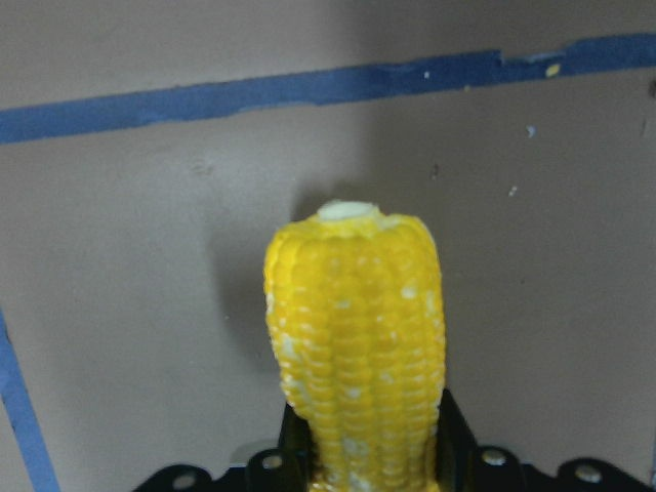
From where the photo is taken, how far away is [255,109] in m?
0.16

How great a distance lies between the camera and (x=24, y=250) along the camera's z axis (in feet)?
0.57

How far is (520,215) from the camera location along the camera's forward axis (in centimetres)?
17.1

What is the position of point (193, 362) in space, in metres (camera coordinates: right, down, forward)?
(-0.055, 0.046, 0.186)

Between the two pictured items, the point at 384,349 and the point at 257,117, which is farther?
the point at 257,117

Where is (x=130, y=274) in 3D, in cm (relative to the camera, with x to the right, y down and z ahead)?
(-7.5, 1.1, 17.6)

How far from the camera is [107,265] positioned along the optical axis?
6.89 inches

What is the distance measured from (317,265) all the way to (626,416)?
160 millimetres

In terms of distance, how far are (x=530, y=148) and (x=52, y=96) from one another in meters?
0.16

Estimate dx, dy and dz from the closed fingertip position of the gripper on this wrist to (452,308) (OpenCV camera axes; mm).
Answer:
(34, -35, 20)

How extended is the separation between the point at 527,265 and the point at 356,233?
84mm

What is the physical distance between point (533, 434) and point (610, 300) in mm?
64

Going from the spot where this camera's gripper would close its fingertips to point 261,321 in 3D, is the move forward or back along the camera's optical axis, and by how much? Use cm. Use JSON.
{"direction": "forward", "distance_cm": 2.1}

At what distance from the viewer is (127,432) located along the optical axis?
0.635 feet

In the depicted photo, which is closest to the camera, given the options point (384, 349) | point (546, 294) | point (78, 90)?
point (384, 349)

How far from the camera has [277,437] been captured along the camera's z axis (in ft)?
0.64

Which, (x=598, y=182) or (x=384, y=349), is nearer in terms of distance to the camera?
(x=384, y=349)

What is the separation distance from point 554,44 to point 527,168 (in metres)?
0.04

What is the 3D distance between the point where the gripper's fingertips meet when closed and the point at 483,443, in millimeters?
67

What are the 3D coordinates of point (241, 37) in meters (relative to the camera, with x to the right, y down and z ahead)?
(-0.030, -0.068, 0.155)

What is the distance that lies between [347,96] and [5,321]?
0.503ft

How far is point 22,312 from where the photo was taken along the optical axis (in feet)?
0.59

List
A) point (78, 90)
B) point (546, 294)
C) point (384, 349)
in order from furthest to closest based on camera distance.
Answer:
point (546, 294), point (78, 90), point (384, 349)

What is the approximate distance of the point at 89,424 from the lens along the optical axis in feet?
0.63

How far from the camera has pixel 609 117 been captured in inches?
6.41

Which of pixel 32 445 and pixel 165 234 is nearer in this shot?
pixel 165 234

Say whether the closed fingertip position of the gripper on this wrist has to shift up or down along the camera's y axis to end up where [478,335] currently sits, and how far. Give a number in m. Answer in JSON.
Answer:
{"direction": "up", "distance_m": 0.023}
